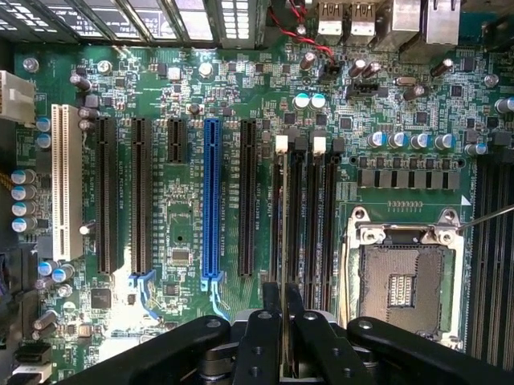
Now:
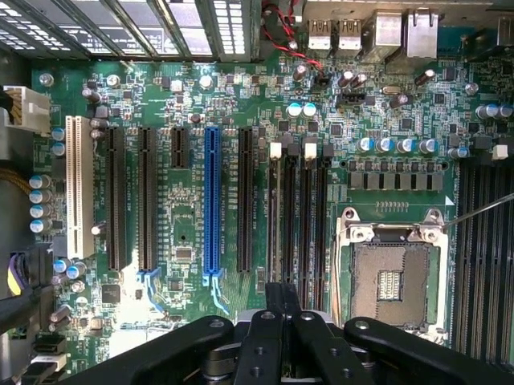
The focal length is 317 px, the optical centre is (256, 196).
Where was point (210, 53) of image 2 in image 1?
[210, 38]
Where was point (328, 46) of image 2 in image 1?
[339, 32]
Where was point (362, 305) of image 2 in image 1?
[372, 311]
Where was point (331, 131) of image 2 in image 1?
[340, 125]
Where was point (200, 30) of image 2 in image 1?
[201, 13]
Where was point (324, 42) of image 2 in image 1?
[336, 28]
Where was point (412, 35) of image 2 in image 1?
[432, 20]
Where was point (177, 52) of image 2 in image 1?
[175, 37]
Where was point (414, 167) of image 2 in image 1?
[429, 164]
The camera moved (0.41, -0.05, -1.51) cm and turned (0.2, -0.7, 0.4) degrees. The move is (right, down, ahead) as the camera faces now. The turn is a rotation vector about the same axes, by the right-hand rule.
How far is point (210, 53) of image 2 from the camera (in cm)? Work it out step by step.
Match in image 1: (210, 38)
Lens distortion: small
Corrected for the turn = (210, 38) rotated by (-0.2, 0.7, -0.4) degrees = (213, 40)
Parallax in y = 40 - 53 = -13 px
Pixels from centre = 40 - 196 = -156 px
Depth = (focal length · move down - pixels from centre · move ahead) / parallax = (317 · (-0.05) - (-156) · (-1.51)) / (-13) = (-15.85 - 235.56) / (-13) = -251.41 / (-13) = 19.3 cm
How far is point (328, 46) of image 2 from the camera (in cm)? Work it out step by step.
Match in image 1: (339, 32)
Lens distortion: small
Corrected for the turn = (339, 32) rotated by (-0.2, 0.7, -0.4) degrees = (342, 32)
Parallax in x = 342 - 328 = 14 px
Pixels from centre = 342 - 256 = 86 px
Depth = (focal length · move right - pixels from centre · move ahead) / parallax = (317 · 0.41 - 86 · (-1.51)) / 14 = (129.97 - (-129.86)) / 14 = 259.83 / 14 = 18.6 cm
